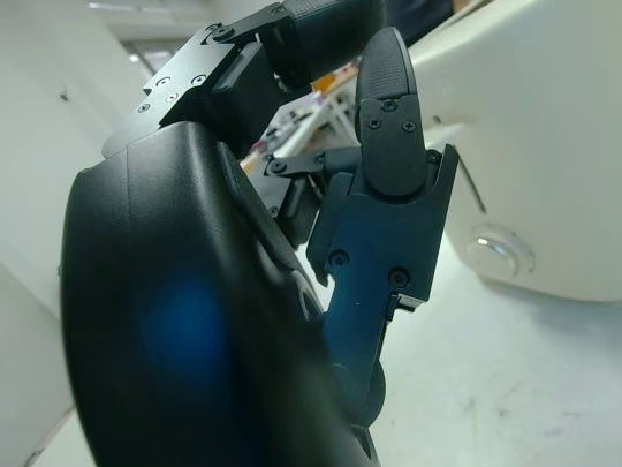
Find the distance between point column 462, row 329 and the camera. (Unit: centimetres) 23 centimetres
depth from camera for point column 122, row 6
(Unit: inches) 108 inches
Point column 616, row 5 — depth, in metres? 0.12 metres
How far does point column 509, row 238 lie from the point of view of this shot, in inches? 7 inches
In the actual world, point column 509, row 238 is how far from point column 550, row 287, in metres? 0.04 metres
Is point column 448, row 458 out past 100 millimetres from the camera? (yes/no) yes
